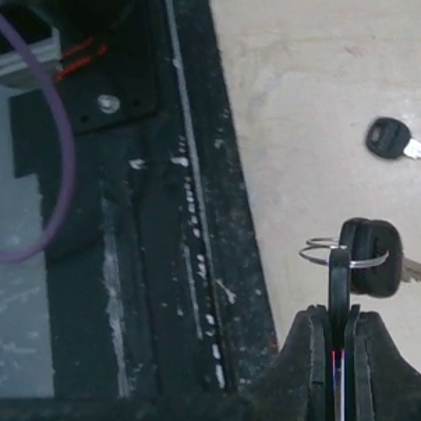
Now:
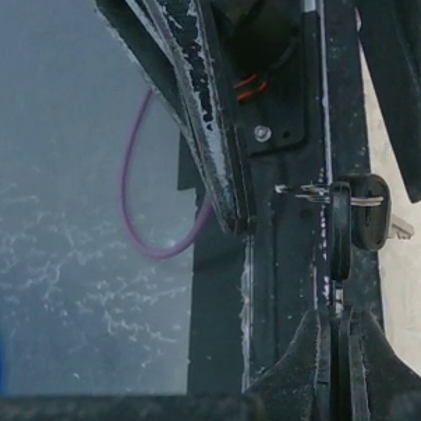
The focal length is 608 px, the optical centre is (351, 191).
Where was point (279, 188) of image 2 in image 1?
[135, 164]
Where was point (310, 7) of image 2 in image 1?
out of view
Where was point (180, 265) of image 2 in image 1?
[29, 264]
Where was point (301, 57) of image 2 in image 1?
[144, 14]
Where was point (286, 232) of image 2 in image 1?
[149, 211]
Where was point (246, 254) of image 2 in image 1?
[105, 242]
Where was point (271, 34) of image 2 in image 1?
out of view
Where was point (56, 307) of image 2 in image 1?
out of view
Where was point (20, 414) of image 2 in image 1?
on the gripper
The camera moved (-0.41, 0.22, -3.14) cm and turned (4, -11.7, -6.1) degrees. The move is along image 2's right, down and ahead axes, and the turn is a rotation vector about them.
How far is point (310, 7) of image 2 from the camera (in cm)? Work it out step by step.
In image 1: out of view, so can't triangulate
Estimated depth ≈ 52.8 cm
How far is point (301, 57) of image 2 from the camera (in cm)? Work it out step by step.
In image 1: (144, 14)
Lens distortion: small
Corrected for the turn = (144, 14) rotated by (-4, 11.7, 6.1) degrees = (294, 53)
Disparity in x = 294 - 301 = -7 px, too small to triangulate
Estimated depth ≈ 50.5 cm
